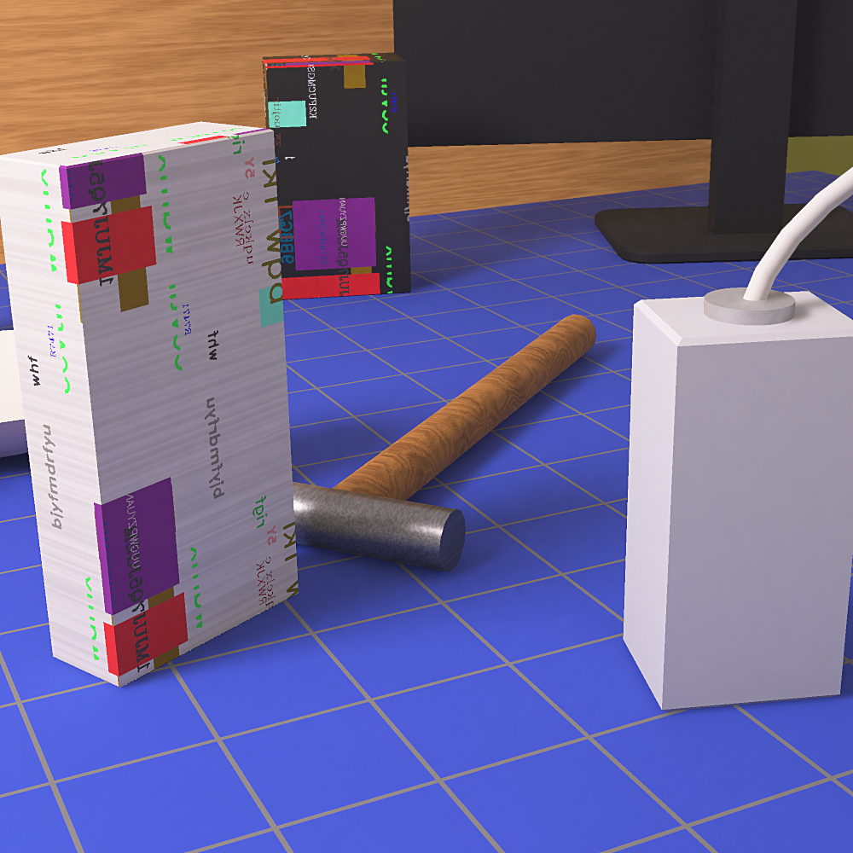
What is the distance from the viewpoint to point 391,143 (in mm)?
1003

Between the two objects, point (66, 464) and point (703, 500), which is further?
point (66, 464)

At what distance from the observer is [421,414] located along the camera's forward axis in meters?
0.793

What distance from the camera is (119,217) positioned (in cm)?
47.7

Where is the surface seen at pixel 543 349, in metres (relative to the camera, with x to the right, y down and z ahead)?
(0.067, -0.044, 0.822)

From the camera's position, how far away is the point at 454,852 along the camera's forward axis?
42.7cm

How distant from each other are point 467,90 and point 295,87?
0.201 metres

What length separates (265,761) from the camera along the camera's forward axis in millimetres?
475

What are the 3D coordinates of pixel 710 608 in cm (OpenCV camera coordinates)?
(9.5, 6.1, 48.5)

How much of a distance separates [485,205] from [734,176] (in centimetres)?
37.2

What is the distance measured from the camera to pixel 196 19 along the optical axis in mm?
1283

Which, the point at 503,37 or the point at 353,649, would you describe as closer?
the point at 353,649

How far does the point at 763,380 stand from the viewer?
0.460 m

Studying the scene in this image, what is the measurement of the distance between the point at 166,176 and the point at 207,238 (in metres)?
0.030

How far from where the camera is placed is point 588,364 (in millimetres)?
873

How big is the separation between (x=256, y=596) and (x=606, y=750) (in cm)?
16.1

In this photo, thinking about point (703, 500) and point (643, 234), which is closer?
point (703, 500)
